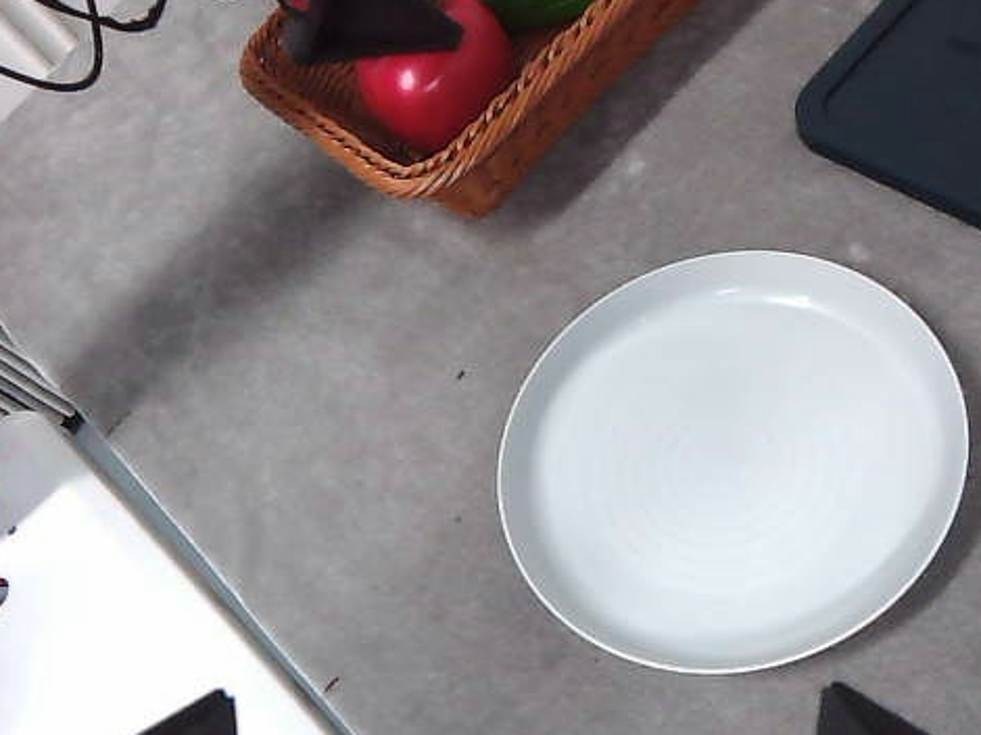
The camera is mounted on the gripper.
the white plate measured width (inches): 7.3
the white platform observed depth (inches): 19.0
the white platform at (21, 692) to the white plate at (735, 458) dist (inches): 14.8
